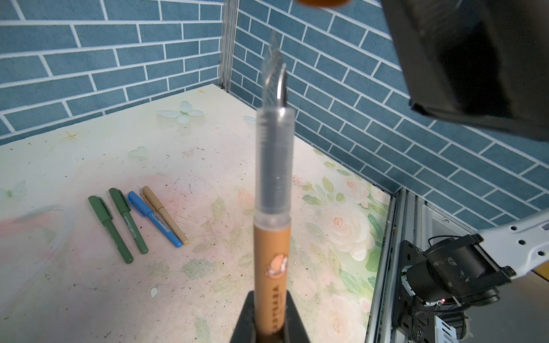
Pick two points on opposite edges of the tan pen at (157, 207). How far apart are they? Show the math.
True span ≈ 13.6 cm
Edge pixels: (142, 188), (186, 244)
Span in pixels = sqrt((186 - 142)^2 + (244 - 188)^2) = 71 px
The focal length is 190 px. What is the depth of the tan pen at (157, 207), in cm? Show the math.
Depth = focal length * true span / span in pixels = 190 * 13.6 / 71 = 36.4 cm
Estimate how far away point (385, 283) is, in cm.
38.9
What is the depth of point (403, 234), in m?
0.486
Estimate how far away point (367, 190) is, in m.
0.558
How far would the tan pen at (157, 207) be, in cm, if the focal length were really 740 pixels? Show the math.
Depth = focal length * true span / span in pixels = 740 * 13.6 / 71 = 141.7 cm
